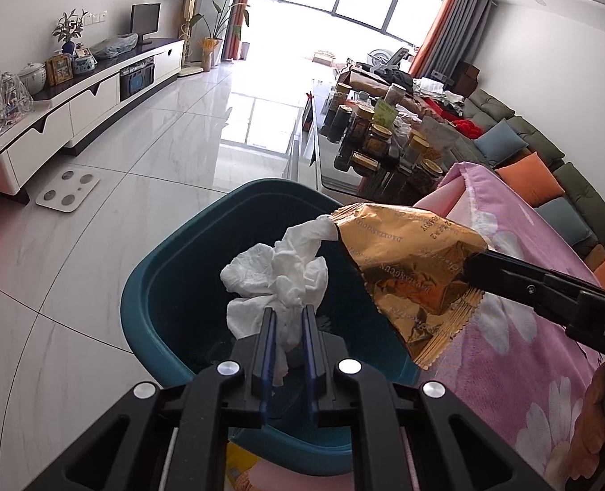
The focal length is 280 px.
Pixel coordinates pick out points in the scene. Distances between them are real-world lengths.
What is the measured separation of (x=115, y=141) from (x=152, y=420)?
162.5cm

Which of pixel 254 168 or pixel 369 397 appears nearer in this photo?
pixel 369 397

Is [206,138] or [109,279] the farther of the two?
[206,138]

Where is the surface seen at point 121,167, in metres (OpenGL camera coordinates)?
(-0.861, 0.372, -1.067)

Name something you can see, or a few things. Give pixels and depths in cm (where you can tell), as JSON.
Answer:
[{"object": "open teal bin", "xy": [161, 277], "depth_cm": 16.8}, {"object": "crumpled white tissue", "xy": [277, 277]}]

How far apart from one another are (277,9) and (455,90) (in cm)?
295.5

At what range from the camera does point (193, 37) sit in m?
2.013

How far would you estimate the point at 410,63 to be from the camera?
2800 millimetres

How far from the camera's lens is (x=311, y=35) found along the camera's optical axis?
3458mm

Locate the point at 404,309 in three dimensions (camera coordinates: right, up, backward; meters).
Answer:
(0.056, -0.035, -0.140)

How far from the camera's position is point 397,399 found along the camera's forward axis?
0.066m

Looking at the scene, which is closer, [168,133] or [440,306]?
[440,306]

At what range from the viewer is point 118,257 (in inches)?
30.91

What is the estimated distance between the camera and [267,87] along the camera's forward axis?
2.303m

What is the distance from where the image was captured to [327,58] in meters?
3.562

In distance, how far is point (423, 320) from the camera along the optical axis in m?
0.138

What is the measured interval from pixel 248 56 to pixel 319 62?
47.05 inches

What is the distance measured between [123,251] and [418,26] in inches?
198.71
